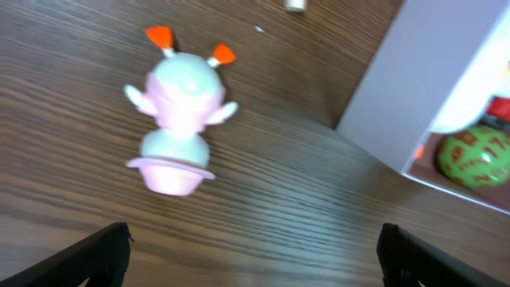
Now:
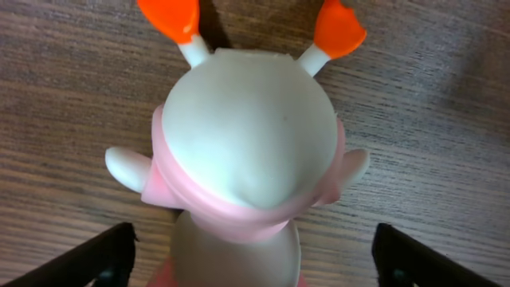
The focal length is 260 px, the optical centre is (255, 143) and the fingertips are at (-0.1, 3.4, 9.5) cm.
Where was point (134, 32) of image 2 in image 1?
[140, 44]
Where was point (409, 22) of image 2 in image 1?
[253, 57]
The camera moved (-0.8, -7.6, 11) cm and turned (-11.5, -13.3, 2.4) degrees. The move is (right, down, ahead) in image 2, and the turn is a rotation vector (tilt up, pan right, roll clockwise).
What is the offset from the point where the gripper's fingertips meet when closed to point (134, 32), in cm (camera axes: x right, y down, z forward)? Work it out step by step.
In image 1: (140, 44)
Lens distortion: small
With the camera's turn undone = (140, 44) rotated by (11.5, 13.3, -2.4) degrees = (194, -7)
Parallax in x = 194 - 134 = 60 px
Pixels from centre = 194 - 255 = -61 px
Depth = (focal length × move right - pixels from centre × move ahead) / parallax = (260 × (-0.8) - (-61) × 11) / 60 = (-208 - (-671)) / 60 = 463 / 60 = 7.7 cm
Right of the camera = (x - centre x) × depth / focal length = (134 - 255) × 7.7 / 260 = -3.6 cm
Down from the camera = (y - centre y) × depth / focal length = (32 - 143) × 7.7 / 260 = -3.3 cm
Offset = (right, down, depth) - fingertips = (-3.6, -3.3, 7.7) - (-0.1, 3.4, 9.5) = (-3.5, -6.7, -1.8) cm
Between the fingers? no
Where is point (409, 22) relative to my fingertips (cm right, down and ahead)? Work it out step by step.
In image 1: (253, 57)
Lens distortion: small
With the camera's turn undone = (253, 57) rotated by (11.5, 13.3, -2.4) degrees = (312, -10)
Parallax in x = 312 - 409 = -97 px
Pixels from centre = 312 - 255 = 57 px
Depth = (focal length × move right - pixels from centre × move ahead) / parallax = (260 × (-0.8) - 57 × 11) / (-97) = (-208 - 627) / (-97) = -835 / (-97) = 8.6 cm
Right of the camera = (x - centre x) × depth / focal length = (409 - 255) × 8.6 / 260 = 5.1 cm
Down from the camera = (y - centre y) × depth / focal length = (22 - 143) × 8.6 / 260 = -4.0 cm
Offset = (right, down, depth) - fingertips = (5.1, -4.0, 8.6) - (-0.1, 3.4, 9.5) = (5.2, -7.4, -0.9) cm
Between the fingers? no
